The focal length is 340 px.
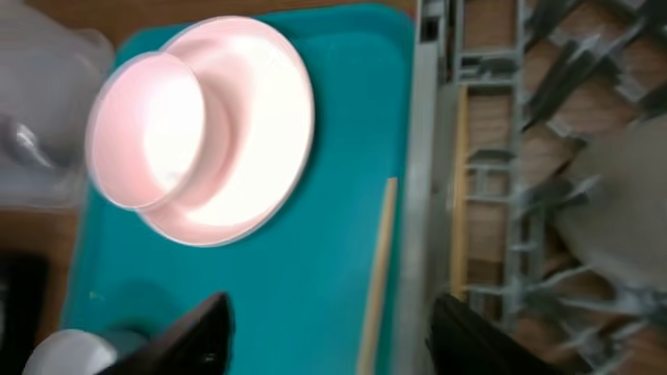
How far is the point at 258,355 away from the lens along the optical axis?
25.0 centimetres

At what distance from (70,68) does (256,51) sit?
0.673ft

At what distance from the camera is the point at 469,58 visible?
21.0 cm

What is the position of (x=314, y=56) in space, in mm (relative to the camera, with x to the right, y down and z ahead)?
(-13, -101, 266)

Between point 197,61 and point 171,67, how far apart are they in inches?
1.31

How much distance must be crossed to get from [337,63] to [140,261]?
0.244 metres

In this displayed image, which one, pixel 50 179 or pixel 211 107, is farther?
pixel 50 179

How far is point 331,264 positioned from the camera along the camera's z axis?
9.42 inches

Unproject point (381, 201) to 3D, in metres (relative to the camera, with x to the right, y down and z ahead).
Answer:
(0.035, 0.011, 0.232)

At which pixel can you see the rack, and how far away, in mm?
(427, 156), 130 mm

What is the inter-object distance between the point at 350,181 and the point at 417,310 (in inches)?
5.04

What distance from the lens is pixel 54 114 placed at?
0.321 m

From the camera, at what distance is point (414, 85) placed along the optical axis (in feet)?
0.444

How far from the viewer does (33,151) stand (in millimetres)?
312

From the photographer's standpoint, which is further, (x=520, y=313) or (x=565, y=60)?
(x=520, y=313)

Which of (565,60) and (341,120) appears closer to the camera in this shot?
(565,60)

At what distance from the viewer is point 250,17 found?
11.65 inches

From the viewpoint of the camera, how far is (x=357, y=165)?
241mm
